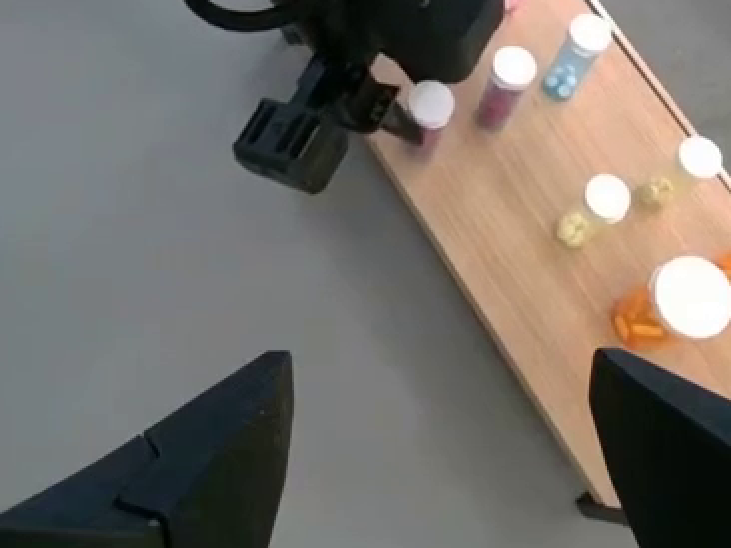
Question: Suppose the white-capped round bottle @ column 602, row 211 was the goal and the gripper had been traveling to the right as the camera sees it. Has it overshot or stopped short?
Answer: stopped short

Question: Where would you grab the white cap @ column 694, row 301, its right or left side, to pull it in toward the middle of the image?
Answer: left

